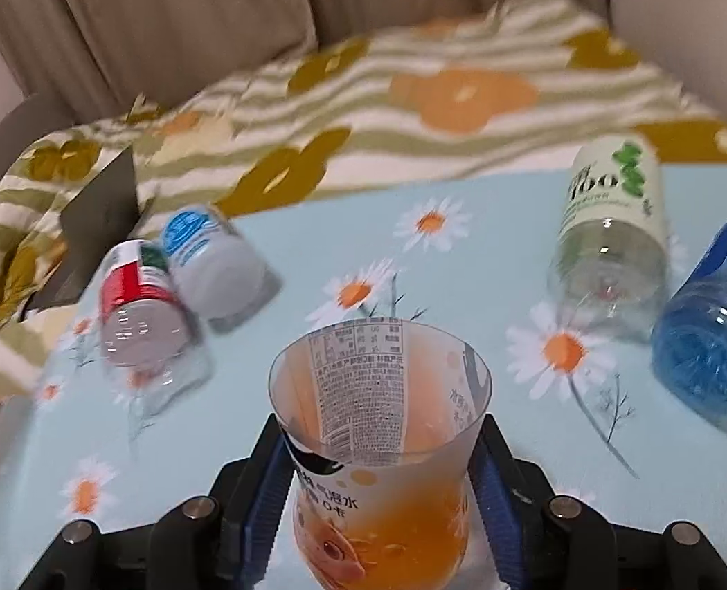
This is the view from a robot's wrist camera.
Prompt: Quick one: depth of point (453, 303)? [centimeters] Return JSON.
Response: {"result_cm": 24.8}

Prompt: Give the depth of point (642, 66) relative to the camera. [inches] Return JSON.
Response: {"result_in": 26.1}

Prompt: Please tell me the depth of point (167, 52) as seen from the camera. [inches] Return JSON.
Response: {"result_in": 50.3}

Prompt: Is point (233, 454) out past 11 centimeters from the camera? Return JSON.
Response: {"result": true}

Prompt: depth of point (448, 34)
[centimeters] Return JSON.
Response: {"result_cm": 104.3}

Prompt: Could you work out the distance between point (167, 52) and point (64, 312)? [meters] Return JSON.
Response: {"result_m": 1.097}

